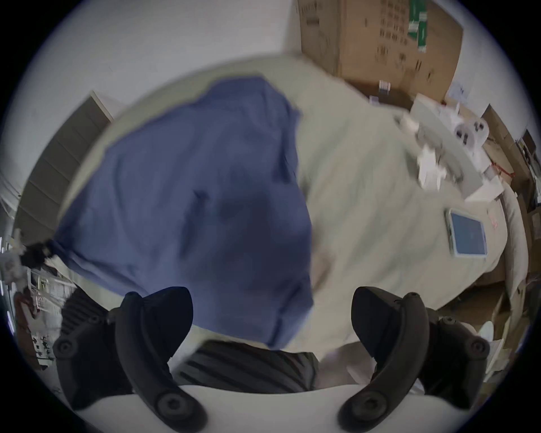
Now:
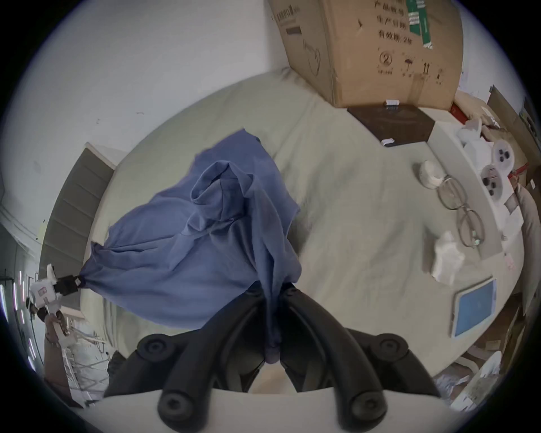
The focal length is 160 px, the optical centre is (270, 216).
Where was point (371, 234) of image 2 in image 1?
[359, 141]
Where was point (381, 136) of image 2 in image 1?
[370, 97]
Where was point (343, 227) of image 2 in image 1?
[334, 132]
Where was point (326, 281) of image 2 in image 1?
[320, 163]
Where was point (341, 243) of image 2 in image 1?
[333, 141]
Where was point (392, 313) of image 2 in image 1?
[389, 204]
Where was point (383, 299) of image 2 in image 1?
[376, 188]
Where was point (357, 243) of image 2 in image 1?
[347, 143]
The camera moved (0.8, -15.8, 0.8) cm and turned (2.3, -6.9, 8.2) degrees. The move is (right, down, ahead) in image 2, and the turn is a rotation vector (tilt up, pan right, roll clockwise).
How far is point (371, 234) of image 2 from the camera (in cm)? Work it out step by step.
Match in image 1: (359, 141)
Lens distortion: too large to triangulate
Depth ≈ 19.2 cm
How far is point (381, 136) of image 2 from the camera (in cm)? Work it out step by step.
Match in image 1: (370, 97)
Lens distortion: too large to triangulate
Depth ≈ 25.3 cm
